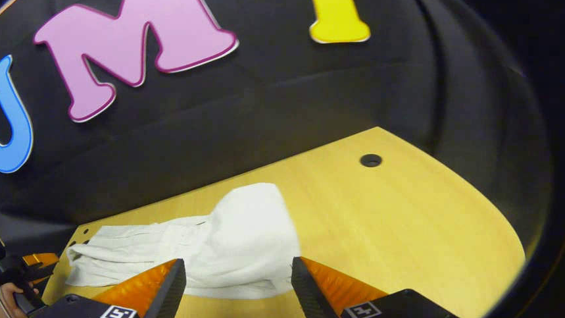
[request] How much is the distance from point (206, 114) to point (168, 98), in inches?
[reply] 3.6 in.
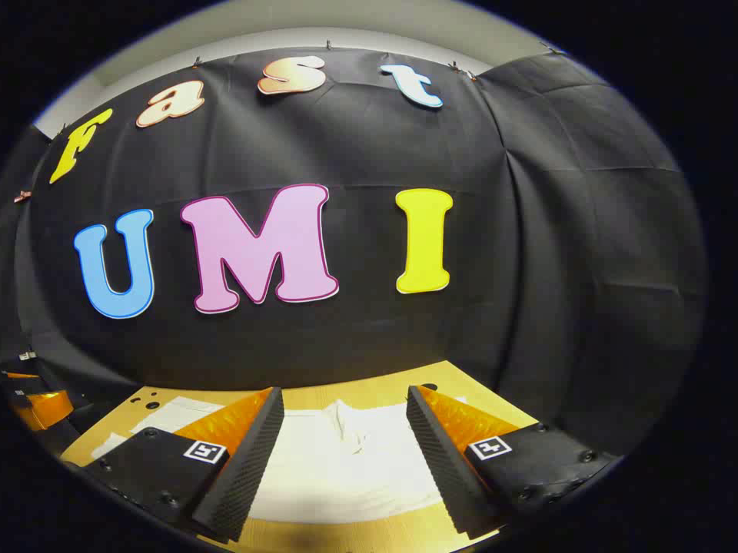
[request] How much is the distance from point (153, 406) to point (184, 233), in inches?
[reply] 25.2 in.
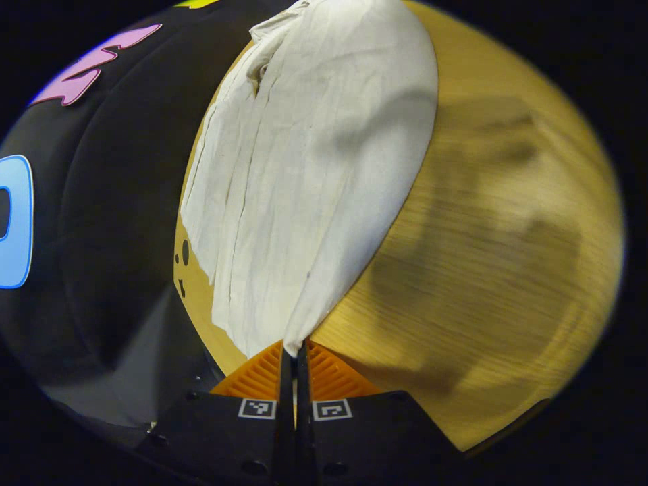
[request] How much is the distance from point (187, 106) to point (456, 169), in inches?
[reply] 21.1 in.
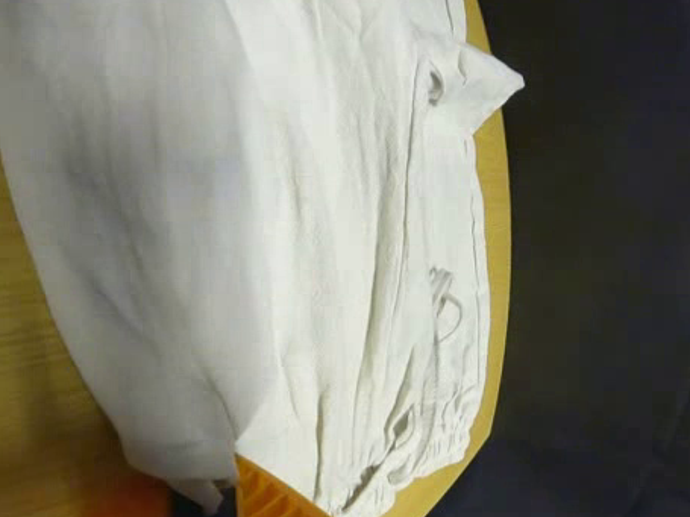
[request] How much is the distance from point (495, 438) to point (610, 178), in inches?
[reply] 13.4 in.
